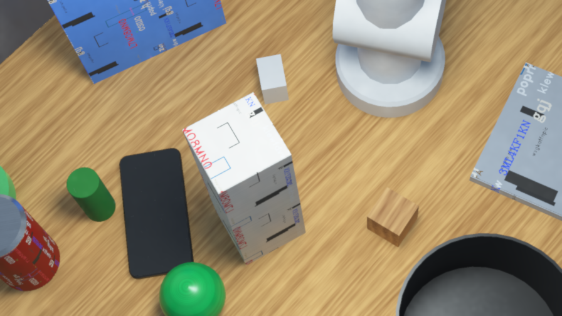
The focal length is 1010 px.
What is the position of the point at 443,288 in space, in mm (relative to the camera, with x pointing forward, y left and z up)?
(1020, -164, -133)

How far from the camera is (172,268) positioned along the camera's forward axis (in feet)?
3.440

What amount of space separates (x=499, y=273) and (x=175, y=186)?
0.352 metres

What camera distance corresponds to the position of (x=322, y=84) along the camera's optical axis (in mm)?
1127

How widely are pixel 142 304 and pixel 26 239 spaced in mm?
147

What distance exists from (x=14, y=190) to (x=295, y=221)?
0.321 metres

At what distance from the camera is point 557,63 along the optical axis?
1113mm

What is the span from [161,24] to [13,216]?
0.920 ft

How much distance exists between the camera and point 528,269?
38.72 inches

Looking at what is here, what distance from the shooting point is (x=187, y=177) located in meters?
1.096

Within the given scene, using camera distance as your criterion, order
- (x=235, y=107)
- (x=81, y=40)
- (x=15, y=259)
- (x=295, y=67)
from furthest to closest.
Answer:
(x=295, y=67) → (x=81, y=40) → (x=15, y=259) → (x=235, y=107)

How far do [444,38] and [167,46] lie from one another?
0.316 m

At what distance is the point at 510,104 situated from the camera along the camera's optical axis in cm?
108.5

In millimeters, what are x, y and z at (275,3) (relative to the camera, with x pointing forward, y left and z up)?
(1173, 6, 180)

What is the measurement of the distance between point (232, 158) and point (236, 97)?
269 millimetres

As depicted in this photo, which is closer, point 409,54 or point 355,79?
point 409,54

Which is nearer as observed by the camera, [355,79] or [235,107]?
[235,107]

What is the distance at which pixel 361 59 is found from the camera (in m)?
1.069

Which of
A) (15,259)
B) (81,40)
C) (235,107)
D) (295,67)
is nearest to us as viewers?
(235,107)

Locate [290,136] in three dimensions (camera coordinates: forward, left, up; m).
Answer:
(1.105, -0.010, 0.023)

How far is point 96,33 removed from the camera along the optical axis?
1.070 m

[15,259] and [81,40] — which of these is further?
[81,40]

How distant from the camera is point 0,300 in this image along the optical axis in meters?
1.059
